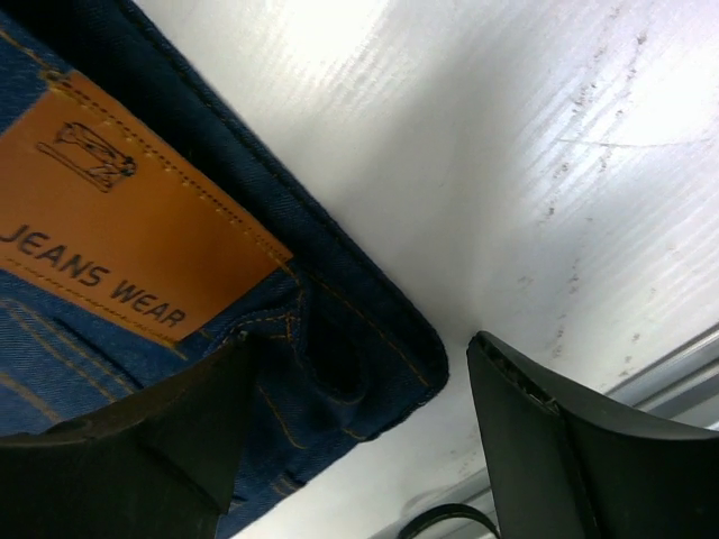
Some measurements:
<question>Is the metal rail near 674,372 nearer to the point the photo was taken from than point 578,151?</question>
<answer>no</answer>
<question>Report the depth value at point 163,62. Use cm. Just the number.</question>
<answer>9.8</answer>
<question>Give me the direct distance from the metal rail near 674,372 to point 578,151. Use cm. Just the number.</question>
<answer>8.8</answer>
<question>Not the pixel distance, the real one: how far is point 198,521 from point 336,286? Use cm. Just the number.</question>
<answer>6.5</answer>
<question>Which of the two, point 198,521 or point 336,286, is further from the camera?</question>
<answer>point 336,286</answer>
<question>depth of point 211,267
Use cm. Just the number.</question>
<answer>11.8</answer>
